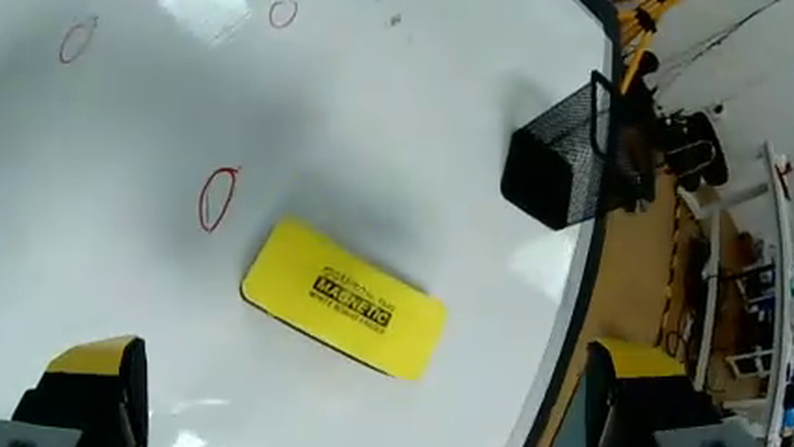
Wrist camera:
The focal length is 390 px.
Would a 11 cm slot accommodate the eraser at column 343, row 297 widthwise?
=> yes
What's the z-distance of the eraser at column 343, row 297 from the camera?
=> 19.6 cm
